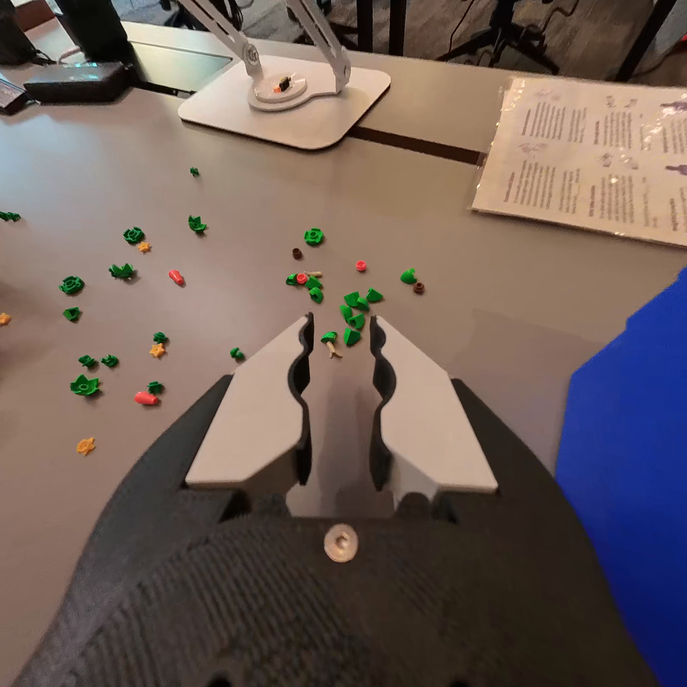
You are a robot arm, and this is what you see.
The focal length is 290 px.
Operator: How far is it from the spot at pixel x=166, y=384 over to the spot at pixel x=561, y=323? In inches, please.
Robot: 10.0
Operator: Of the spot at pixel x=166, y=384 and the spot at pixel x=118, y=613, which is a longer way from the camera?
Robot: spot at pixel x=166, y=384
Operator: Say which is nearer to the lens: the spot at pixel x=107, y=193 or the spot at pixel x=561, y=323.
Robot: spot at pixel x=561, y=323
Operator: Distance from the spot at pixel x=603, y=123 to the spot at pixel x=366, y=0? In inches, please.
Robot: 74.1
